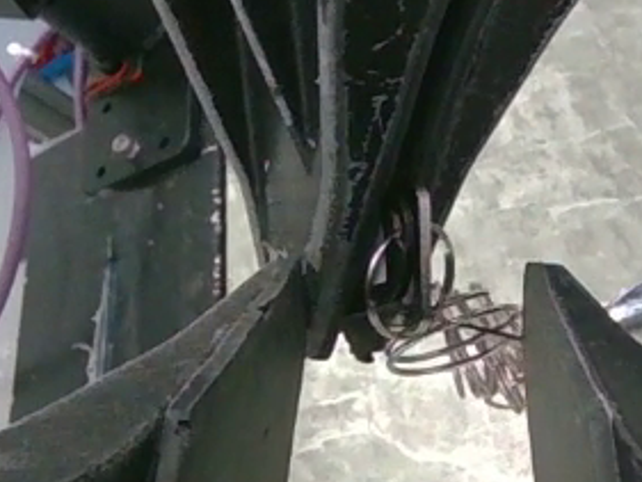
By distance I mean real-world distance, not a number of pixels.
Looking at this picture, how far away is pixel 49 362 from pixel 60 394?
0.067 feet

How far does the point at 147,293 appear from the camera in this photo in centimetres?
46.7

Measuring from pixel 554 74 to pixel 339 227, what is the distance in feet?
0.88

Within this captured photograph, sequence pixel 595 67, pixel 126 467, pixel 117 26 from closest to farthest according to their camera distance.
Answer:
pixel 126 467 → pixel 595 67 → pixel 117 26

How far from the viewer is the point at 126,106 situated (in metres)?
0.53

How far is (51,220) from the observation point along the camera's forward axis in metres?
0.53

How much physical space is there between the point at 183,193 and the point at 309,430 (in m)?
0.15

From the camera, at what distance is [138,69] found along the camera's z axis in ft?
1.73

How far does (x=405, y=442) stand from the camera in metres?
0.36

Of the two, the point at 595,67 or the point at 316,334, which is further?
the point at 595,67

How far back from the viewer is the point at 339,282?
0.486ft

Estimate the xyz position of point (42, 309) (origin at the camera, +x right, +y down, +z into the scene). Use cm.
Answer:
(-13.1, 3.2, 50.2)

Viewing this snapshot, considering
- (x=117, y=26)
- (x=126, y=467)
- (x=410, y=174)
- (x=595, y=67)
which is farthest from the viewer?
(x=117, y=26)

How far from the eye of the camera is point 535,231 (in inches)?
14.24

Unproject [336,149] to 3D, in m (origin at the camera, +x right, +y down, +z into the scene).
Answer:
(0.002, -0.012, 0.133)

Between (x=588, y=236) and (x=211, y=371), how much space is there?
269 millimetres

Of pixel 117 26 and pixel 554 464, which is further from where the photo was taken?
pixel 117 26

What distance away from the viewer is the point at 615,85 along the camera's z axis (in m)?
0.36

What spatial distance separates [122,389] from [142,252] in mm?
385

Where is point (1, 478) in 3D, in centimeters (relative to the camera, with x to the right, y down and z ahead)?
(-2.2, 1.6, 7.3)

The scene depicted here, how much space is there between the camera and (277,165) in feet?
0.52
